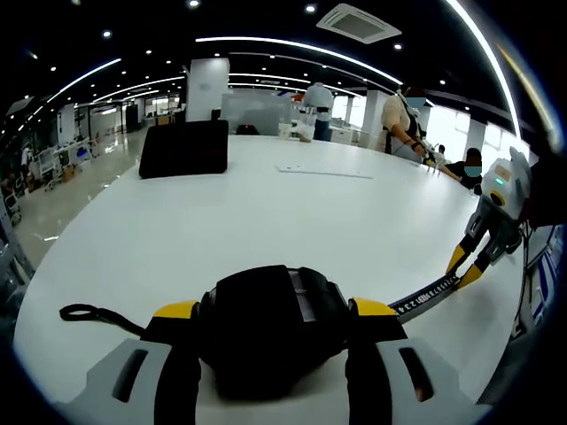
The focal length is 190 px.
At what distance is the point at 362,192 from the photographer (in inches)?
16.31

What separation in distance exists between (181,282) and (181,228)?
9.3 centimetres

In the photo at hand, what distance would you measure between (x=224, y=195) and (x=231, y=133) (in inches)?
34.85

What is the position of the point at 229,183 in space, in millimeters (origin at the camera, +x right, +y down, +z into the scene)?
(-103, -66, 371)

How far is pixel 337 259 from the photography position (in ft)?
0.72

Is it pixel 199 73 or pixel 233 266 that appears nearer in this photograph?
pixel 233 266

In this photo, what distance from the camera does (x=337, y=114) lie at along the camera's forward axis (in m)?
5.41

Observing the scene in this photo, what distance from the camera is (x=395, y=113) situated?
1.11 metres

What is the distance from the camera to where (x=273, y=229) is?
0.835ft

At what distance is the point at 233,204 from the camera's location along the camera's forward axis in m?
0.30

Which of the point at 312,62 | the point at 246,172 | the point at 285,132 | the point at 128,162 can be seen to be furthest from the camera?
the point at 312,62

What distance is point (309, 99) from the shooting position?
2.20 meters

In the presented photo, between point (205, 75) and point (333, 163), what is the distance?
15.522 feet

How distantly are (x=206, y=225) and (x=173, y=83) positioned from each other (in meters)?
6.50

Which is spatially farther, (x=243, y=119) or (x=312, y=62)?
(x=312, y=62)

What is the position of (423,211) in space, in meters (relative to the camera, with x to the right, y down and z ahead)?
(0.373, -0.012, 0.378)

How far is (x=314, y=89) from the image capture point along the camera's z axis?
6.935 feet

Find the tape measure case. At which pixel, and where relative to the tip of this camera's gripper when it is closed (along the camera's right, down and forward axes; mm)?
(270,323), offset (-7, -14, -48)
